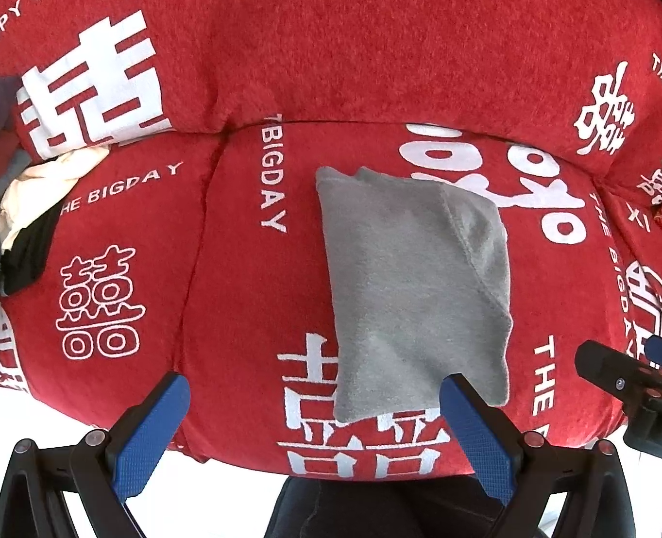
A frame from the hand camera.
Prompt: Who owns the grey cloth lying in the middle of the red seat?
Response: Can't tell from the photo

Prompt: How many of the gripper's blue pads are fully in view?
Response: Two

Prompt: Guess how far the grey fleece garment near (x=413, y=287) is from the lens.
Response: 32.9 centimetres.

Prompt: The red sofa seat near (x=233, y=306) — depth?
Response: 38.2 centimetres.

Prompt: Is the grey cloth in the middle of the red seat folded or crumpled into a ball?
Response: The grey cloth is folded into a flat, roughly rectangular shape.

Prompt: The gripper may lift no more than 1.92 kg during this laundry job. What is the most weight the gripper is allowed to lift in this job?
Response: The gripper may lift at most 1.92 kg.

